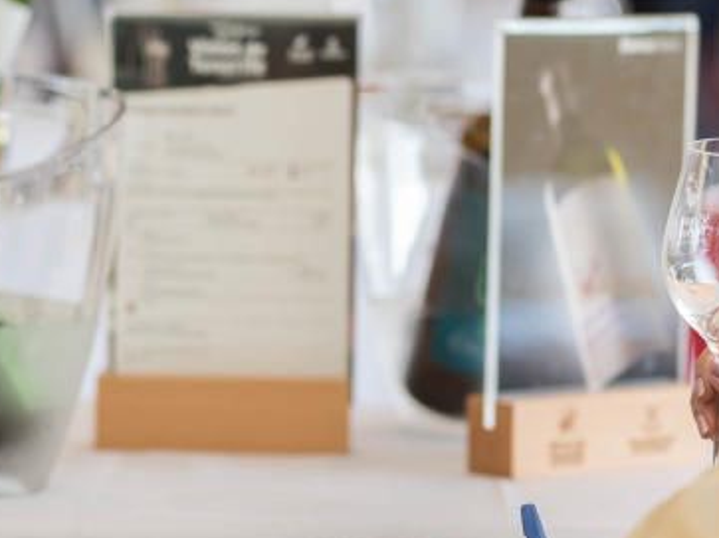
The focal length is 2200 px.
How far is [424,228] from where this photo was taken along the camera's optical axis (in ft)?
6.14

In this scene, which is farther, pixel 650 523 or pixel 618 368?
pixel 618 368

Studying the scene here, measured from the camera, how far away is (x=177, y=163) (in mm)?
1788

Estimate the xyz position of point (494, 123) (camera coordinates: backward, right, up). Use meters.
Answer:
(-1.73, 0.10, 0.11)

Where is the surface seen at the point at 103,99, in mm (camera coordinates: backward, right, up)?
(-1753, -205, 136)

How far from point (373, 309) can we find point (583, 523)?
0.37 metres

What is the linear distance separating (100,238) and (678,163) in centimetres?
47

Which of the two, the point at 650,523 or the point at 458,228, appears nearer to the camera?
the point at 650,523

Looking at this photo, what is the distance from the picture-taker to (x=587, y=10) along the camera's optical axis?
7.96 ft

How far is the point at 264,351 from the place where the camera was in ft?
5.94

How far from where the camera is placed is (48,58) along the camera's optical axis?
4.79m

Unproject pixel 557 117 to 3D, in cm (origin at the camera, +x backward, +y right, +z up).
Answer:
(-175, 16, 12)

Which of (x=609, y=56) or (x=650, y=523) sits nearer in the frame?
(x=650, y=523)

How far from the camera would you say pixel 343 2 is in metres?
4.14

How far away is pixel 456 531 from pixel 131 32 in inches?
19.1

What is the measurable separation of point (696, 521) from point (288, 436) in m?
0.82

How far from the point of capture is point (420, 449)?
1.85 meters

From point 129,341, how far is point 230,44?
258 millimetres

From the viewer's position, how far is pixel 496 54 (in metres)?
1.72

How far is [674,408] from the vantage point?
182cm

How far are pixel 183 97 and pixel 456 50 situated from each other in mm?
2263
